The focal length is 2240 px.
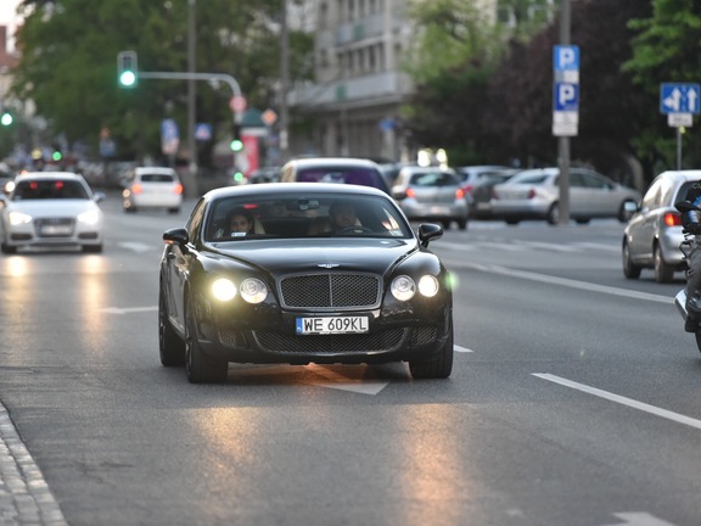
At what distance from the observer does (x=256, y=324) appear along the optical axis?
46.6ft

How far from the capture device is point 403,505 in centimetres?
904

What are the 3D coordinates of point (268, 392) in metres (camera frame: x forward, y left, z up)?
(14.05, 0.52, -0.81)

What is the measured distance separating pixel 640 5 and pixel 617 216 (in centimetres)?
724

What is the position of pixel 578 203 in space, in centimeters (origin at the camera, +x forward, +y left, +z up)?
(5632, -573, 148)

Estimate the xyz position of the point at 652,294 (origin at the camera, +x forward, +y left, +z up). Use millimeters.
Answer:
(25881, -3492, -358)

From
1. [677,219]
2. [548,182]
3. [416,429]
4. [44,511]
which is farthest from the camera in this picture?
[548,182]

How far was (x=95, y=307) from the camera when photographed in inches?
923

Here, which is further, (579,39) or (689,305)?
(579,39)

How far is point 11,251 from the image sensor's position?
1522 inches

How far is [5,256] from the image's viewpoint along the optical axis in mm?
37872

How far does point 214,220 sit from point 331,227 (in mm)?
844

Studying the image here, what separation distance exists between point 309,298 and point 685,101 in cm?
2746

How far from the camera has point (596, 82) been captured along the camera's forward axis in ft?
207

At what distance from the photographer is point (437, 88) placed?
79645 mm

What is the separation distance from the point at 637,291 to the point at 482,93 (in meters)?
52.9

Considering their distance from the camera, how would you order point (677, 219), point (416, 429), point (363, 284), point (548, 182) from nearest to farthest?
1. point (416, 429)
2. point (363, 284)
3. point (677, 219)
4. point (548, 182)

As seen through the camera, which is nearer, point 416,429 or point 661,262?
point 416,429

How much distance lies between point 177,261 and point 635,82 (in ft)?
133

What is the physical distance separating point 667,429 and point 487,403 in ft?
5.39

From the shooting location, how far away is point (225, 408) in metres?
13.2

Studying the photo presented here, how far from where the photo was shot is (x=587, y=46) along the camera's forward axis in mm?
63166

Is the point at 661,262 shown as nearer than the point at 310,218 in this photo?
No
